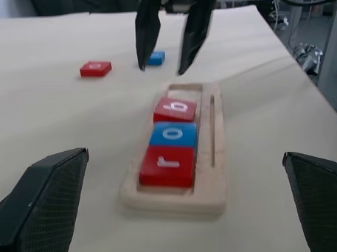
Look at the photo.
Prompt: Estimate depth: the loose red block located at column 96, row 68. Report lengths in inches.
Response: 13.0 in

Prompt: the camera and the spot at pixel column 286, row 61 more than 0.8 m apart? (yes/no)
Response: no

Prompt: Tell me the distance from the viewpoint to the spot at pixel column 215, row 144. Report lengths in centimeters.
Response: 19.2 cm

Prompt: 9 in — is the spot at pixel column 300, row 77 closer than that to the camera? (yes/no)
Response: no

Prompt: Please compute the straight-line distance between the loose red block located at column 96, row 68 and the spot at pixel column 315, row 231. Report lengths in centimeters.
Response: 29.6 cm

